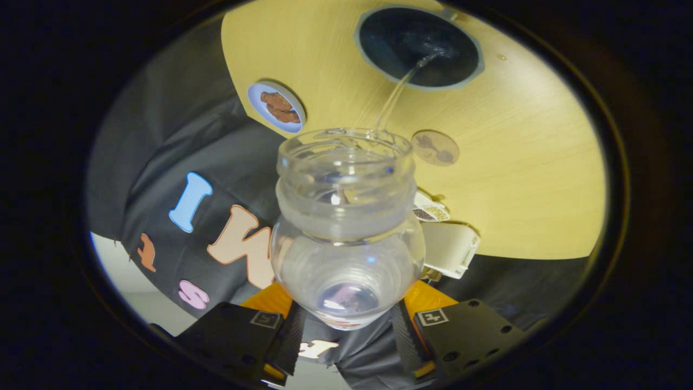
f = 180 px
[INFO] camera-to-point 335,331 distance: 691 mm
[INFO] camera-to-point 220,266 distance: 587 mm
[INFO] camera-to-point 256,238 distance: 649 mm
[INFO] camera-to-point 433,106 distance: 189 mm
[INFO] camera-to-point 472,253 distance: 380 mm
